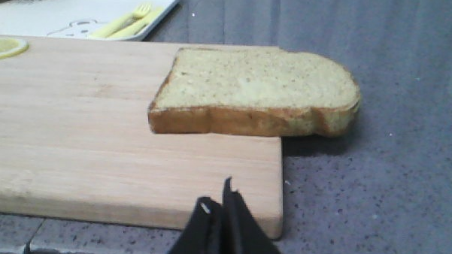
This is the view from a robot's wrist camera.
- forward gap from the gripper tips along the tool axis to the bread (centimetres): 15.6
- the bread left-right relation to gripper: right
